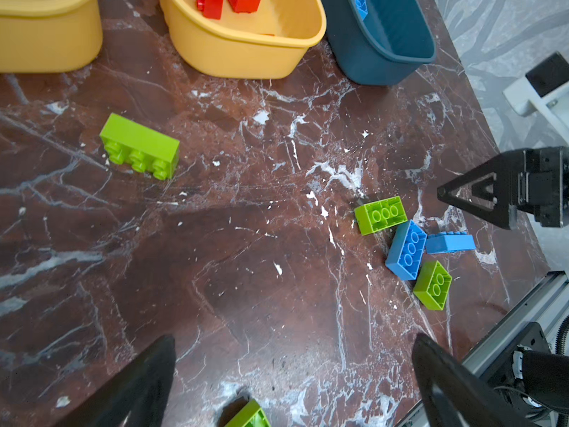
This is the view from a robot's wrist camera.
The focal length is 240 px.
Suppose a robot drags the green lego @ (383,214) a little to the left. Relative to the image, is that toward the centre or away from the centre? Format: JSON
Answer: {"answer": "toward the centre"}
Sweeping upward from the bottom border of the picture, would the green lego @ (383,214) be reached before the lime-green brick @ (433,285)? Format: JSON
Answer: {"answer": "no"}
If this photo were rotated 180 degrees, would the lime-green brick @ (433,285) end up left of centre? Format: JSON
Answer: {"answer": "yes"}
